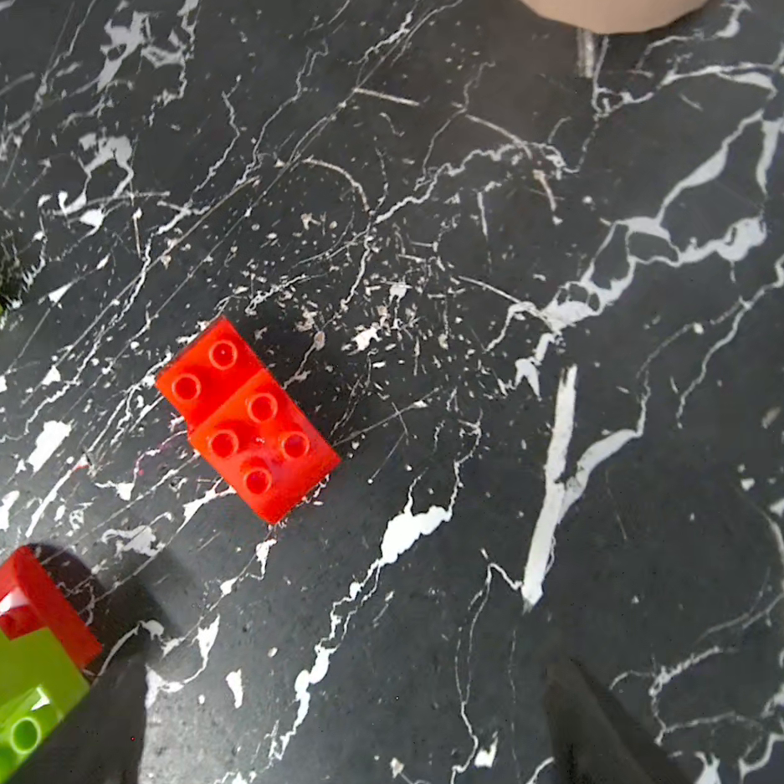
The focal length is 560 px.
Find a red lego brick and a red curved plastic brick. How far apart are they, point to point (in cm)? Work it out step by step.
Red lego brick: pixel (23, 596), depth ≈ 19.1 cm
Red curved plastic brick: pixel (251, 432), depth ≈ 18.2 cm
Offset in the image plane ≈ 9.5 cm
Depth offset = 19.1 − 18.2 = 0.9 cm
Distance = √(offset in the image plane² + depth offset²) = √(9.5² + 0.9²) = 9.5 cm
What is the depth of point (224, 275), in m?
0.23
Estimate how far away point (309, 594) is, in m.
0.20
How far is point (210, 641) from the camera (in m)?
0.20
